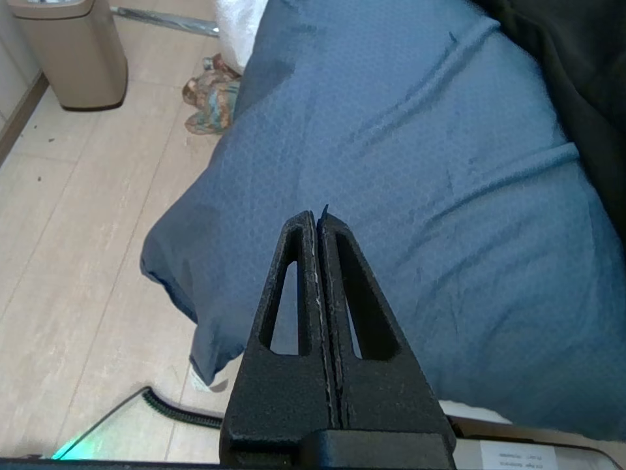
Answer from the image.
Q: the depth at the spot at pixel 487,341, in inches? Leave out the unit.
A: 14.9
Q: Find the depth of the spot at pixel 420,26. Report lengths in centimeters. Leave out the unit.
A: 42.3
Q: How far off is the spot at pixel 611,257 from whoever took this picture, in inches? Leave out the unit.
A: 13.7
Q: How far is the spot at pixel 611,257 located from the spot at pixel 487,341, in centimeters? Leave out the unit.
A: 11.4
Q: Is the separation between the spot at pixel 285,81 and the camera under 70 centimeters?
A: Yes.
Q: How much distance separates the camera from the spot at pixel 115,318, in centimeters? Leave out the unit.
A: 100.1
